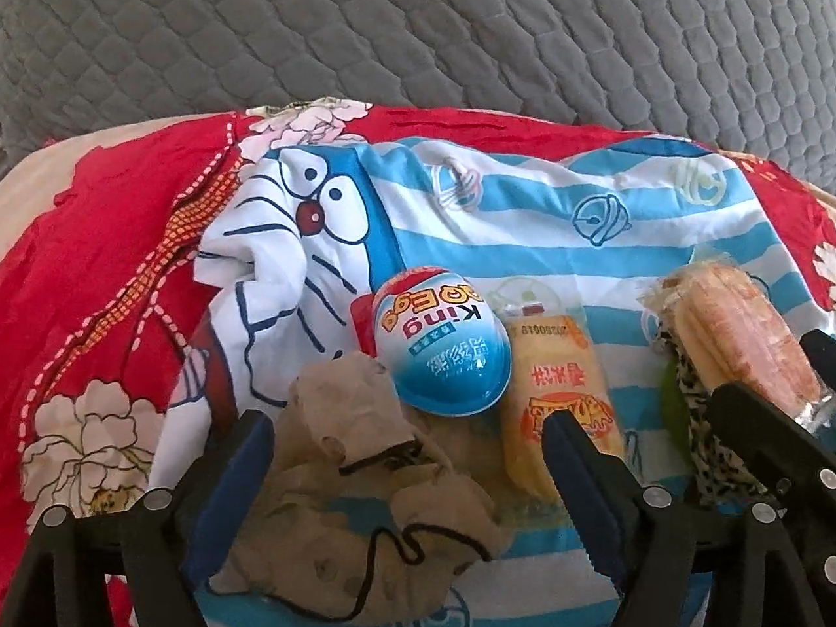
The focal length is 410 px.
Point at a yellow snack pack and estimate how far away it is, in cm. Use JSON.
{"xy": [559, 395], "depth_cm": 13.3}
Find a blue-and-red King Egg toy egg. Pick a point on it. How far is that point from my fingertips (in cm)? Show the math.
Where the fingertips would meet: at (410, 411), depth ≈ 13.1 cm
Blue-and-red King Egg toy egg: at (441, 346), depth ≈ 12.6 cm
Forward = object depth − fingertip depth = 12.6 − 13.1 = -0.5 cm
Right of the fingertips ≈ 1.0 cm
Down from the fingertips ≈ -2.2 cm
Distance = √(forward² + right² + down²) = √((-0.5)² + 1.0² + (-2.2)²) = 2.5 cm
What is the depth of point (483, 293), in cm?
19.9
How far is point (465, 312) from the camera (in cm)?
13.2
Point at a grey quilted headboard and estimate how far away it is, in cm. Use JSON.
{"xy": [451, 2], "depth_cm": 31.5}
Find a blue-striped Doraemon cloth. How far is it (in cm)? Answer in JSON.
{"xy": [536, 245], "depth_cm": 21.4}
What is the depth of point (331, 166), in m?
0.19
